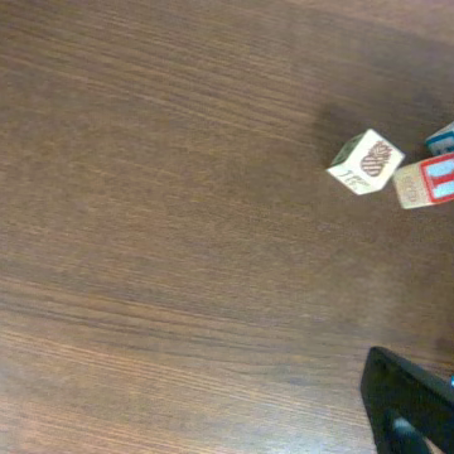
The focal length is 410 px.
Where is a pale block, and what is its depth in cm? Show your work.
Position in the image: (368, 158)
Edge pixels: (348, 186), (384, 139)
Span in the image = sqrt((384 - 348)^2 + (186 - 139)^2) = 59 px
Actual span ≈ 3.8 cm
Distance = focal length * actual span / span in the image = 410 * 3.8 / 59 = 26.4 cm
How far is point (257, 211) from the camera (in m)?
0.296
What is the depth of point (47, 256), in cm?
28.4
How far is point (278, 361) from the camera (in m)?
0.290
